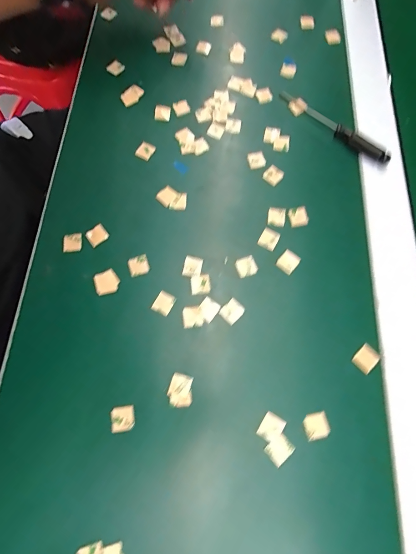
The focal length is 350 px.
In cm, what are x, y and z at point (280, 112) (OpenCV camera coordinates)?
(7.8, -17.7, 37.1)

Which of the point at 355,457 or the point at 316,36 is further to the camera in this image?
the point at 316,36

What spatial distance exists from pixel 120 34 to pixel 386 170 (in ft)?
1.108

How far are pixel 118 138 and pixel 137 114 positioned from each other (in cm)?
3.5

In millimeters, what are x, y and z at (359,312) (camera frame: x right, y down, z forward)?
(127, 30, 290)

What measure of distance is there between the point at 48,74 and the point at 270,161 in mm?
763

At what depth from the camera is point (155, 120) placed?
1.178ft

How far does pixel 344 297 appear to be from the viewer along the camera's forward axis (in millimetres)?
294

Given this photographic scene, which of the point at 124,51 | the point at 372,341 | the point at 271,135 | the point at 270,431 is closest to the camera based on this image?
the point at 270,431

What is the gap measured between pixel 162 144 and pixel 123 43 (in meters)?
0.155

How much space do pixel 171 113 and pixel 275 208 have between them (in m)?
0.153

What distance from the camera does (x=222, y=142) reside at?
35.0cm

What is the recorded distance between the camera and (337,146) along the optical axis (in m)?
0.349

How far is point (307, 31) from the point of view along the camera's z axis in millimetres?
413

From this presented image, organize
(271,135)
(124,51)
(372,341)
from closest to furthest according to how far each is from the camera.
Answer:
(372,341)
(271,135)
(124,51)

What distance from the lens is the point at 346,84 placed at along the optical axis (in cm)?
38.1

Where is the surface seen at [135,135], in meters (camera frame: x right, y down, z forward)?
(-0.074, -0.145, 0.354)

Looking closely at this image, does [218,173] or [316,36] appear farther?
[316,36]

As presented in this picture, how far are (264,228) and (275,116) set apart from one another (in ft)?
0.454

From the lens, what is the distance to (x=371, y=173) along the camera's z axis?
0.336 metres

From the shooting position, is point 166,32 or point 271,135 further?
point 166,32

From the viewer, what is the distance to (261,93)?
1.207 ft

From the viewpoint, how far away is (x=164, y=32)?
0.400m
